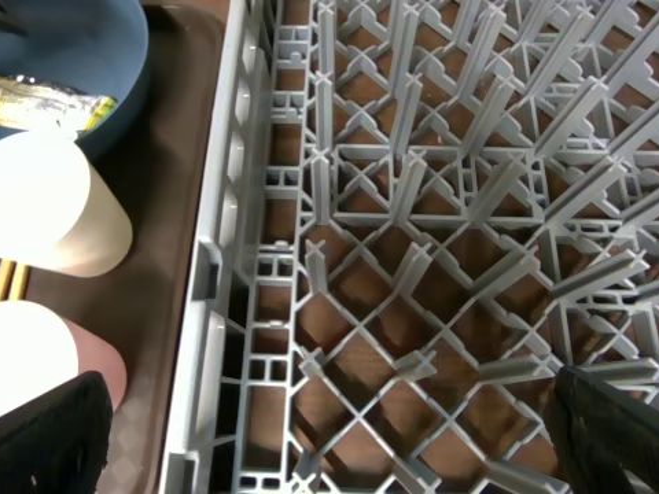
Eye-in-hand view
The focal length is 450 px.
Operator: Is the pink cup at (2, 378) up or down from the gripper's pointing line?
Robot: down
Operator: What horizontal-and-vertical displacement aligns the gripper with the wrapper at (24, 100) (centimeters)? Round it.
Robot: 22 left, 3 up
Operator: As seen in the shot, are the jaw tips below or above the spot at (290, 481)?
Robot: above
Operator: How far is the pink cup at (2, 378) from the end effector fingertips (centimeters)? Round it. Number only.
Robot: 19
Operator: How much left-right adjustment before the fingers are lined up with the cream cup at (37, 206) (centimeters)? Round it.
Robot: 15 left
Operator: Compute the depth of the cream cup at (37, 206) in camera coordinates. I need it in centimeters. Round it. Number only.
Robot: 24
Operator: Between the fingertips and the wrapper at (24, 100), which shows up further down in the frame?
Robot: the fingertips
